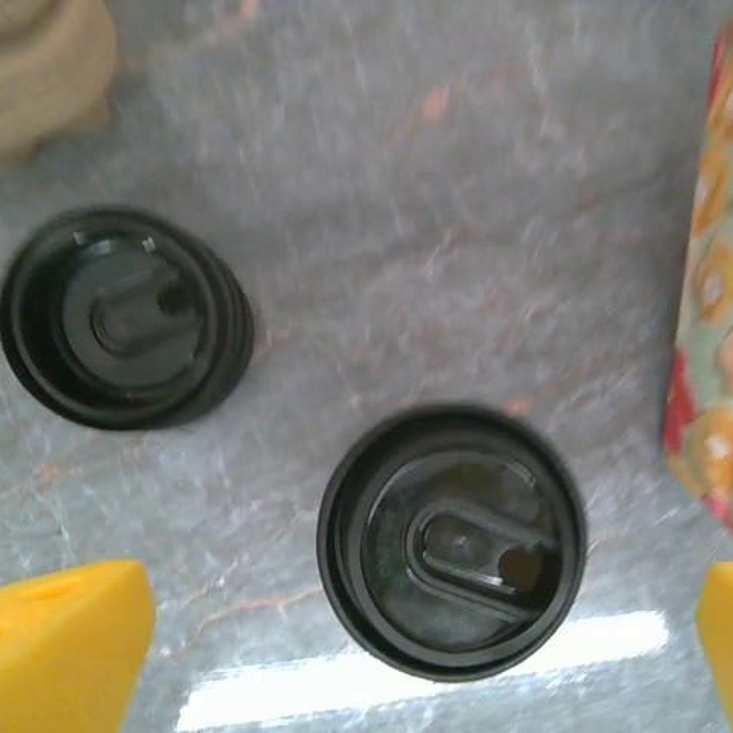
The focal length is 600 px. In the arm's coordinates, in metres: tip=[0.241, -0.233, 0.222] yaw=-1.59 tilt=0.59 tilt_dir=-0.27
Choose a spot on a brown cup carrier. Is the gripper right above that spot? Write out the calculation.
Brown cup carrier: pixel (23, 87)
Spot straight below the gripper: (379, 519)
Offset right in the picture ≈ -0.129 m
Offset up in the picture ≈ 0.158 m
Picture right, in the arm's axes = (cos(yaw), sin(yaw)) = (cos(-1.59), sin(-1.59)) = (-0.019, -1.000)
Picture up, in the arm's axes = (-sin(yaw), cos(yaw)) = (1.000, -0.019)
Move = offset right × picture right + offset up × picture up = -0.129 × (-0.019, -1.000) + 0.158 × (1.000, -0.019) = (0.160, 0.126) m
Goal = tip + move = (0.241, -0.233) + (0.160, 0.126) = (0.401, -0.107) m
Length of the move = √(0.160² + 0.126²) = 0.204 m
Lined up (within 0.02 m)? 0.204 ≥ 0.02, so no
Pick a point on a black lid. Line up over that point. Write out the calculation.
Black lid: pixel (451, 523)
Spot straight below the gripper: (379, 519)
Offset right in the picture ≈ 0.022 m
Offset up in the picture ≈ -0.002 m
Picture right, in the arm's axes = (cos(yaw), sin(yaw)) = (cos(-1.59), sin(-1.59)) = (-0.019, -1.000)
Picture up, in the arm's axes = (-sin(yaw), cos(yaw)) = (1.000, -0.019)
Move = offset right × picture right + offset up × picture up = 0.022 × (-0.019, -1.000) + (-0.002) × (1.000, -0.019) = (-0.002, -0.022) m
Goal = tip + move = (0.241, -0.233) + (-0.002, -0.022) = (0.239, -0.255) m
Length of the move = √((-0.002)² + (-0.022)²) = 0.022 m
Lined up before the move (within 0.02 m)? 0.022 ≥ 0.02, so no
